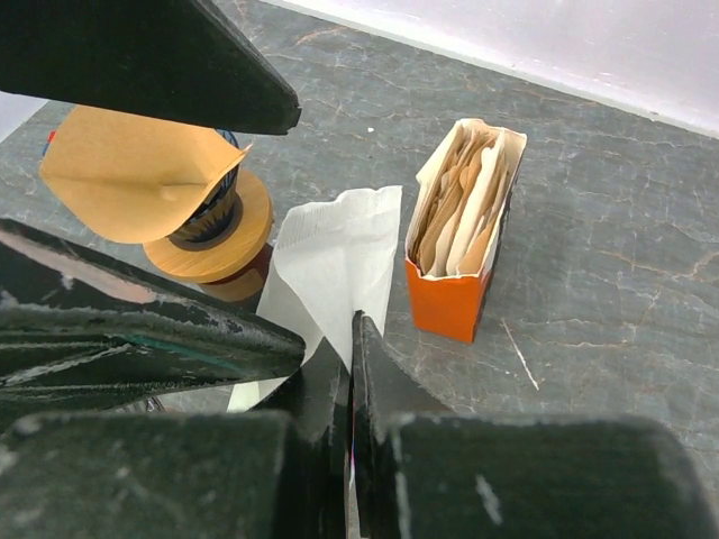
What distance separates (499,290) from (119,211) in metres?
0.324

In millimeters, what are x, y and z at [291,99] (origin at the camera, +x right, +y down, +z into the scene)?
(-18, -46, 130)

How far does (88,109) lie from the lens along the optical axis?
0.930ft

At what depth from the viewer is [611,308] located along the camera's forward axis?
1.410 ft

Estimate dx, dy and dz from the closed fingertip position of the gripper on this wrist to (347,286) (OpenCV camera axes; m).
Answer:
(-0.001, -0.012, -0.008)

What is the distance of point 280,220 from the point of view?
0.529 m

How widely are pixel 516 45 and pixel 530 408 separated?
1.398 feet

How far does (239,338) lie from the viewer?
84mm

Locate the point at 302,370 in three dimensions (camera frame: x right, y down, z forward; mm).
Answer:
(-11, 20, 98)

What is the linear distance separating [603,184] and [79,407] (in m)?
0.513

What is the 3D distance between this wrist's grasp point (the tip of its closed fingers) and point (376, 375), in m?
0.055

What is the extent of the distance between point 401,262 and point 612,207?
216mm

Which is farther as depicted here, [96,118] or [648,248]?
[648,248]

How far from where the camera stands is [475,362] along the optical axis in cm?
42.5

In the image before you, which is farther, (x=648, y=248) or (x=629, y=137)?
(x=629, y=137)

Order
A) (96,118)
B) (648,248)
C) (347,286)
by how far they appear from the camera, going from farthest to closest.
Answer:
(648,248), (96,118), (347,286)

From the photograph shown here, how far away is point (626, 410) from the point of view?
0.388 metres

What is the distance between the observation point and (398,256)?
0.484 m

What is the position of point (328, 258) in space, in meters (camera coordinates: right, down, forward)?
(-0.009, -0.003, 0.142)

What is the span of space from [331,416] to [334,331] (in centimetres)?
5.0

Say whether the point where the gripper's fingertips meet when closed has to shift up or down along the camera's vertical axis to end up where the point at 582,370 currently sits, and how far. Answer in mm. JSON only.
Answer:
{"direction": "down", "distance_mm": 68}

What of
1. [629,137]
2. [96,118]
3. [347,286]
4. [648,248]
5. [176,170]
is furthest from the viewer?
[629,137]

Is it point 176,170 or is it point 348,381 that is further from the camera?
point 176,170

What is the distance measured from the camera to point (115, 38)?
111mm

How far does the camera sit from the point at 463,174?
367 mm

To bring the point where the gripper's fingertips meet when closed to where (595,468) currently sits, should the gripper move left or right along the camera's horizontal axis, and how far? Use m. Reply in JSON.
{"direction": "right", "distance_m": 0.017}

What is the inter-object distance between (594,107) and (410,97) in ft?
0.686
